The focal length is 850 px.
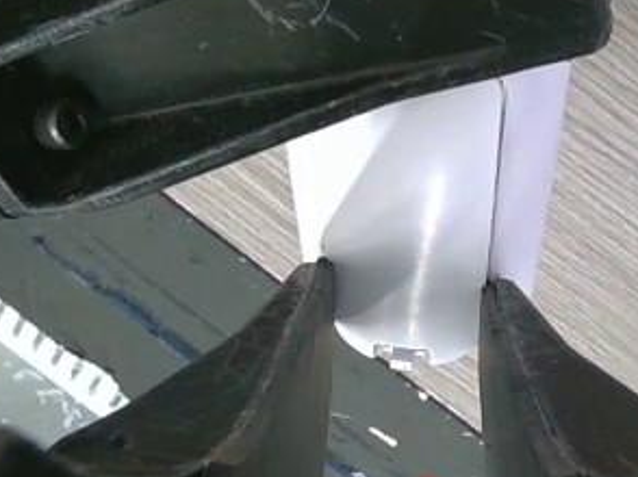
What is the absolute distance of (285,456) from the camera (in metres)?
0.088

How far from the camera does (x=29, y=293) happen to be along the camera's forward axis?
15.54 inches

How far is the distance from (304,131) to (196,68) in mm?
16

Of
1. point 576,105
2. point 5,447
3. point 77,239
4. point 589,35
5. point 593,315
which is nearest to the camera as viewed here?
point 5,447

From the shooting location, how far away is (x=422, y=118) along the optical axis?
0.399 feet

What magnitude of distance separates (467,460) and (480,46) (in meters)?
0.274

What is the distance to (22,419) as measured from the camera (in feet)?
1.437

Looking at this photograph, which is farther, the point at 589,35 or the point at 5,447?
the point at 589,35

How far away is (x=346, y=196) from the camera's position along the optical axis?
0.443 ft

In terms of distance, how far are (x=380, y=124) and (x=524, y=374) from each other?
4.6cm

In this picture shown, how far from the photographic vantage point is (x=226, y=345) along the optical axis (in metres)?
0.107

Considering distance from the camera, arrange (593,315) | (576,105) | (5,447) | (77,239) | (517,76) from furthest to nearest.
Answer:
1. (77,239)
2. (593,315)
3. (576,105)
4. (517,76)
5. (5,447)

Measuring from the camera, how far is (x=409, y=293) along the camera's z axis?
0.144 meters

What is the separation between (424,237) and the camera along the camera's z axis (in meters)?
0.136

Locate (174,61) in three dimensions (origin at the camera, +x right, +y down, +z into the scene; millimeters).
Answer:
(-18, -23, 110)

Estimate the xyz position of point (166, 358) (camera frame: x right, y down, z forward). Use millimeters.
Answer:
(-65, 51, 381)

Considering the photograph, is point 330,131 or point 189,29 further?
point 330,131

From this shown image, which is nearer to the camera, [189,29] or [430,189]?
[189,29]

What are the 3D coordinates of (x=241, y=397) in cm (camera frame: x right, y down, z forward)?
(-0.8, 1.6, 9.0)

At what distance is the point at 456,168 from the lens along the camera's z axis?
0.413ft

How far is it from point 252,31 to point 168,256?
260mm

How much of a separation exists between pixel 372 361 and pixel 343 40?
250 millimetres

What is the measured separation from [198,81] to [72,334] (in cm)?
30.6
